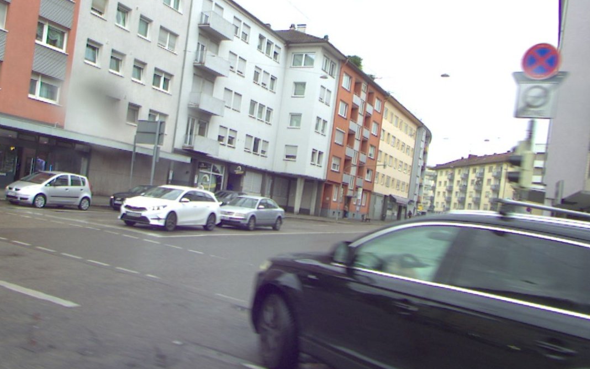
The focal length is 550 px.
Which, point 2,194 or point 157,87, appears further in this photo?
point 157,87

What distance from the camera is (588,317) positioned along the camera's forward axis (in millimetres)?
3237

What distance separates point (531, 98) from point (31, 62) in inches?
959

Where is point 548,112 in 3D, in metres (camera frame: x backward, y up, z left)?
(-9.74, 1.13, -4.09)

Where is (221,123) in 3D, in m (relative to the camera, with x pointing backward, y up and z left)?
(-44.28, 4.83, 6.12)

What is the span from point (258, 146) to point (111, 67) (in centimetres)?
2034

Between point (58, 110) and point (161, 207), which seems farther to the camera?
point (58, 110)

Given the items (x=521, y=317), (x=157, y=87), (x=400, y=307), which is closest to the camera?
(x=521, y=317)

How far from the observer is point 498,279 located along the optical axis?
159 inches

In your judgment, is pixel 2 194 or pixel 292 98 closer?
pixel 2 194

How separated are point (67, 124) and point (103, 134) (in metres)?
2.83

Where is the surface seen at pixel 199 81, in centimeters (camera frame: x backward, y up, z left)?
(-4111, 757, 736)

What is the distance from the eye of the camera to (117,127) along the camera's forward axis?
3307 centimetres

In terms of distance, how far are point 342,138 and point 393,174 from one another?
2278cm

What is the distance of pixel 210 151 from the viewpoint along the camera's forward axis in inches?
1629

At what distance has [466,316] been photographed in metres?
3.69

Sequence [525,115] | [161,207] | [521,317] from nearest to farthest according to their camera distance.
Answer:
[521,317]
[525,115]
[161,207]

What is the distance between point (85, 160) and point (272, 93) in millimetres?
24001

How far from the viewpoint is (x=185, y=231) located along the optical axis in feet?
59.9

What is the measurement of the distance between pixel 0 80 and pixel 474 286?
87.9ft

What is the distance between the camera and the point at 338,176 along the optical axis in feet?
196

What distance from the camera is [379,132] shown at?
7146cm

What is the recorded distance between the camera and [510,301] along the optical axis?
138 inches
